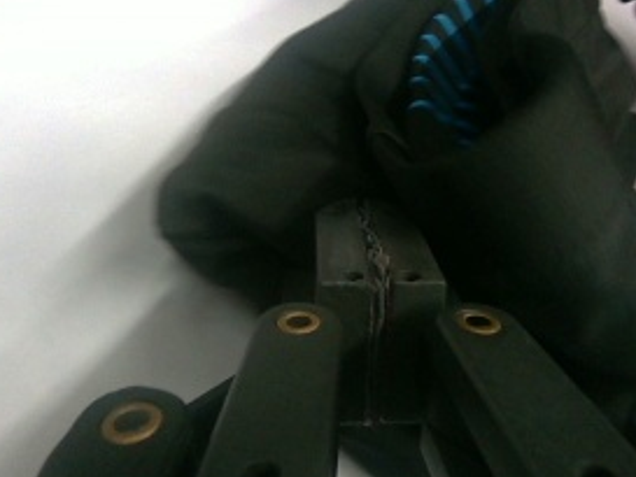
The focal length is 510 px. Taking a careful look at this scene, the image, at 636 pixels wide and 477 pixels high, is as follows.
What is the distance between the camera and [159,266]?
0.126 m

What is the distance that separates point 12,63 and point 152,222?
0.062 m

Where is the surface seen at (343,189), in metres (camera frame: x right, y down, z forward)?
(0.006, -0.012, 0.125)

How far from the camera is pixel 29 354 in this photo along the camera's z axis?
106 mm

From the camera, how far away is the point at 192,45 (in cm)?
16.6

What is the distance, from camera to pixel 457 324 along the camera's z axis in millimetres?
75

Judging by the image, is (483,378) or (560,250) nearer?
(483,378)

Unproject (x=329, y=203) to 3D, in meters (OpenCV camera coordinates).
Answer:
(0.003, -0.008, 0.119)

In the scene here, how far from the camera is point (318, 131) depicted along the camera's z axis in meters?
0.138

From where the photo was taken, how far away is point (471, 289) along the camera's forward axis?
0.106 metres

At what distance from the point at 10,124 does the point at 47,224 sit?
31 millimetres

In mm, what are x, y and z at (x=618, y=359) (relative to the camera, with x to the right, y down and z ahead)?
(57, 23, 97)

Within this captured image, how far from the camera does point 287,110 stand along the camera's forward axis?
0.142 m

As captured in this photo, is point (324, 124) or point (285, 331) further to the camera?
point (324, 124)

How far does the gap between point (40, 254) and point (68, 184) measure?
2.0 cm

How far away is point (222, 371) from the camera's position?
0.122 meters

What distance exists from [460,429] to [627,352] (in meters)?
0.046

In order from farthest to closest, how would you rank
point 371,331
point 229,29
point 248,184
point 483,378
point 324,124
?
point 229,29 → point 324,124 → point 248,184 → point 371,331 → point 483,378

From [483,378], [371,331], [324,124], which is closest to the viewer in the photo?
[483,378]

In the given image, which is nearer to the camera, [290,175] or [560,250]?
[560,250]

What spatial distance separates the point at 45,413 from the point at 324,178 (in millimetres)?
80

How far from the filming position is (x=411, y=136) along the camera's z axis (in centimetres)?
13.3
